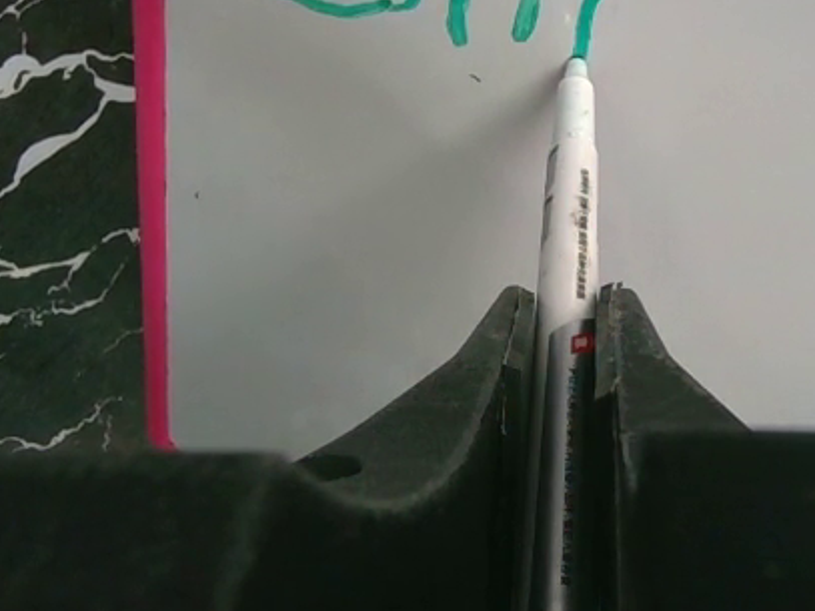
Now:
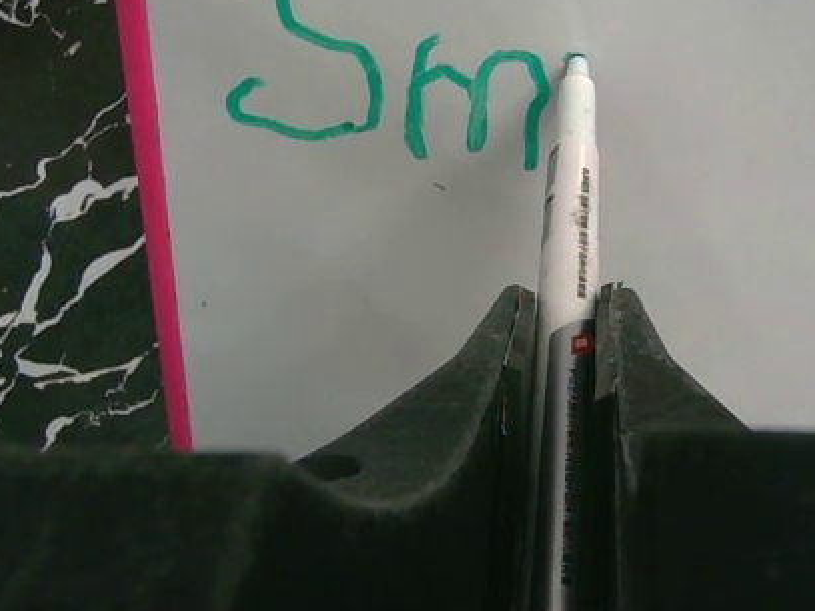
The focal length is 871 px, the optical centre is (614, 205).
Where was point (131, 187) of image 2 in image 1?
[73, 64]
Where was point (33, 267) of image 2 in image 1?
out of view
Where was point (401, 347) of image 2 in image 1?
[409, 251]
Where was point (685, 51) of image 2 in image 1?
out of view
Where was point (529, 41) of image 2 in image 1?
out of view
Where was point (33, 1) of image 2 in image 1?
out of view
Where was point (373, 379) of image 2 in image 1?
[374, 284]
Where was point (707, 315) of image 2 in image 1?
[731, 230]
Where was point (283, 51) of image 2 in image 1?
out of view
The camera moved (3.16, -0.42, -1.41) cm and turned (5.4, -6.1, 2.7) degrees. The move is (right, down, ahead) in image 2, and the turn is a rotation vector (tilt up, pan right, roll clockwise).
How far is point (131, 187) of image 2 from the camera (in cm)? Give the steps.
Same point in image 1: (73, 64)
Lens distortion: small
Corrected for the turn = (73, 64) rotated by (-5.4, 6.1, -2.7) degrees = (194, 175)
Disparity in x = 194 − 131 = 63 px
Pixels from centre = 194 − 614 = -420 px
Depth = (focal length × move right − pixels from centre × move ahead) / disparity = (871 × 3.16 − (-420) × (-1.41)) / 63 = (2752.36 − 592.2) / 63 = 2160.16 / 63 = 34.3 cm
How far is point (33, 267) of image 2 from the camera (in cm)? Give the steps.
Same point in image 1: out of view, so can't triangulate
Depth ≈ 32.8 cm
